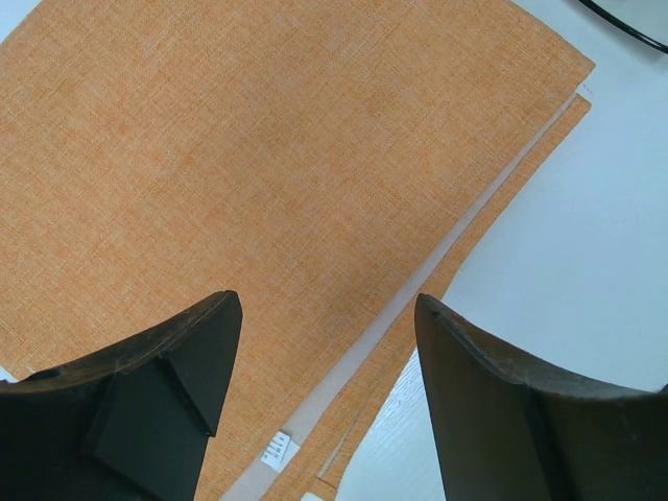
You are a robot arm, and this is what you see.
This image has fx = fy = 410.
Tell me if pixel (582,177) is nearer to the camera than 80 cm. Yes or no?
Yes
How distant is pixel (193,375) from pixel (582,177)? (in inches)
13.6 in
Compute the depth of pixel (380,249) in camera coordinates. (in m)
0.325 m
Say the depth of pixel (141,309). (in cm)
32.3 cm
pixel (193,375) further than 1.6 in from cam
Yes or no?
Yes
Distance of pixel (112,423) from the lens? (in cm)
6.7 cm
